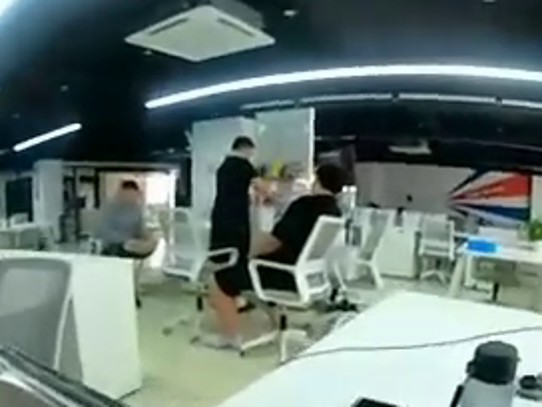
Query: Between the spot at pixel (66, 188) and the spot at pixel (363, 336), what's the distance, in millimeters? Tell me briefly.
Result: Straight-line distance, the spot at pixel (66, 188) to the spot at pixel (363, 336): 5451 millimeters.
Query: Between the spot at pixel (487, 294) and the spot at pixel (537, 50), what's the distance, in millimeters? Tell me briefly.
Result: Straight-line distance, the spot at pixel (487, 294) to the spot at pixel (537, 50): 2529 millimeters.
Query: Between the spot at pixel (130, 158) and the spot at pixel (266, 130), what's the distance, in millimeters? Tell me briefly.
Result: Straight-line distance, the spot at pixel (130, 158) to the spot at pixel (266, 130): 1887 millimeters.
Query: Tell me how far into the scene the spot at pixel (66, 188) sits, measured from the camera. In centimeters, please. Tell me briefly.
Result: Seen from the camera, the spot at pixel (66, 188) lies at a depth of 539 centimeters.
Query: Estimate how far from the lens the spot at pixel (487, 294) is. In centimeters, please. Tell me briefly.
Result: Looking through the camera, the spot at pixel (487, 294) is about 396 centimeters away.
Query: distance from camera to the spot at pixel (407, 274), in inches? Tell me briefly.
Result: The spot at pixel (407, 274) appears at a camera distance of 198 inches.
